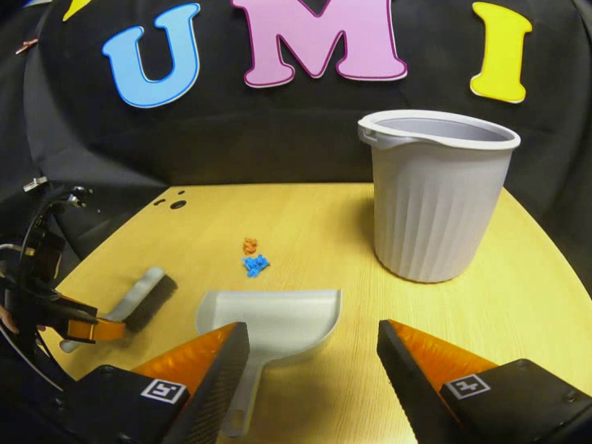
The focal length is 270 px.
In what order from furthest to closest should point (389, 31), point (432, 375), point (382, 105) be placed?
point (382, 105) > point (389, 31) > point (432, 375)

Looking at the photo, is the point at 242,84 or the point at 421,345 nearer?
the point at 421,345

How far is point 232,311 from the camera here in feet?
1.20

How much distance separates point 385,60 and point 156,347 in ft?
2.35

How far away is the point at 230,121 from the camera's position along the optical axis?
57.9 cm

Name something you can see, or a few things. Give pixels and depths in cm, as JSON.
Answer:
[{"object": "garbage bin", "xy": [435, 195], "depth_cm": 26.9}, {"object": "black cloth wall", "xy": [276, 134], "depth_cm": 59.1}, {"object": "dustpan", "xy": [272, 318], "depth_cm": 35.0}]

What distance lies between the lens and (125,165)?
27.29 inches

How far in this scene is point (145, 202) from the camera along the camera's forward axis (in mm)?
761

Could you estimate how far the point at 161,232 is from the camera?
0.59 metres

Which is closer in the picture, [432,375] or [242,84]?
[432,375]

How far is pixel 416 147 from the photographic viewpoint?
9.76 inches

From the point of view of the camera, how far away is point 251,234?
546 millimetres

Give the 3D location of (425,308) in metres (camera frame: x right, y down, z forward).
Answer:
(0.187, 0.146, 0.327)

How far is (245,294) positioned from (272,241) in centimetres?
15.3

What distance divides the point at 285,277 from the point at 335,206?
0.26 m

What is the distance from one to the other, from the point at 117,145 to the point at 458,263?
0.93 meters

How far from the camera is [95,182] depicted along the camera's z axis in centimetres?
66.1

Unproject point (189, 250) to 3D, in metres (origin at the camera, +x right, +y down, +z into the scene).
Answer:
(-0.228, 0.071, 0.519)
